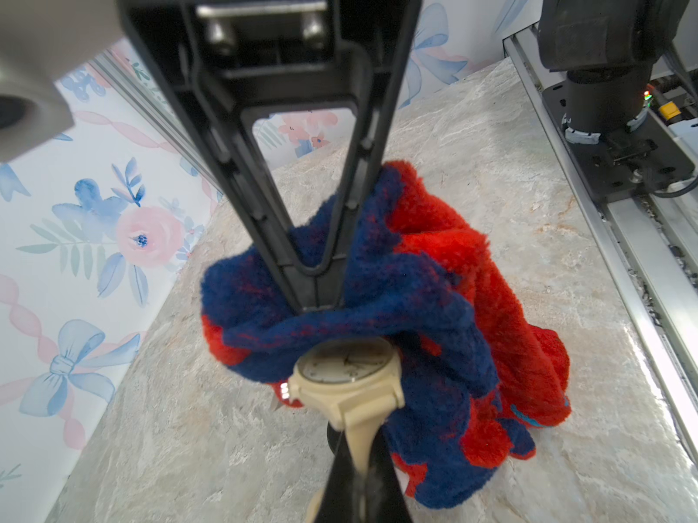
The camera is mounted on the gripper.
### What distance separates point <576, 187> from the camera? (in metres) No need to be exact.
0.28m.

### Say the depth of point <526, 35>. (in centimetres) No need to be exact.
46cm.

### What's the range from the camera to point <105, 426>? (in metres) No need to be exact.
0.47m.

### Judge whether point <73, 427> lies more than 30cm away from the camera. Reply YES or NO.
YES.

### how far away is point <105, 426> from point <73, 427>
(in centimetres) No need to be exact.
7cm.

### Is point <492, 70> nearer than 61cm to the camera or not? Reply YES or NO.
YES.

